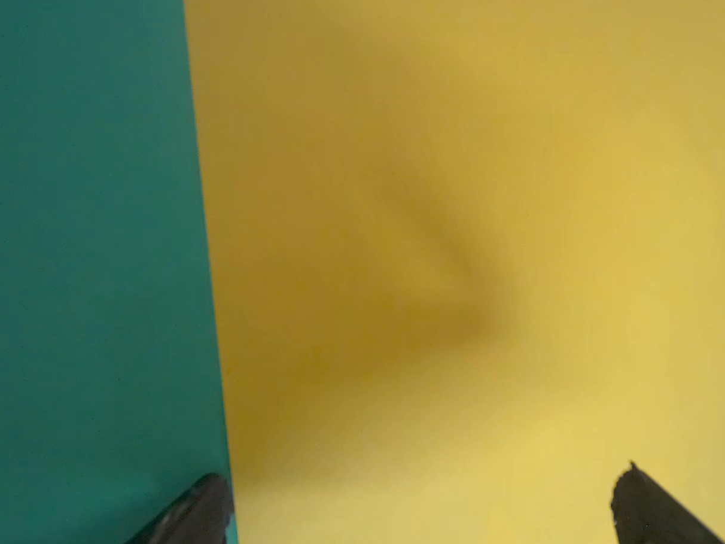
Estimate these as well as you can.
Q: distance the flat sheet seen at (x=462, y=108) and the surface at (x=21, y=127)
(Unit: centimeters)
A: 9.6
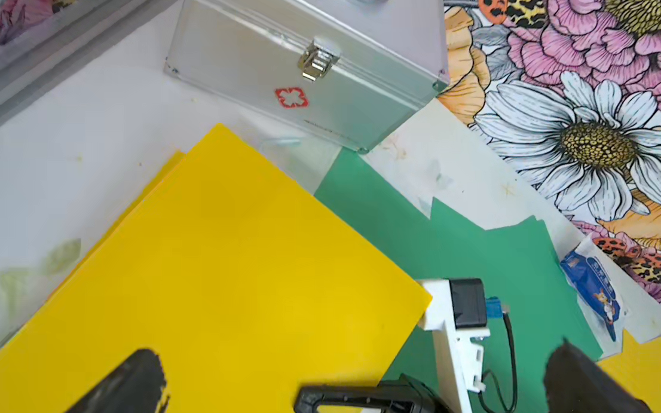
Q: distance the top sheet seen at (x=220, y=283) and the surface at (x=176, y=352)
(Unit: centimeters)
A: 4.5
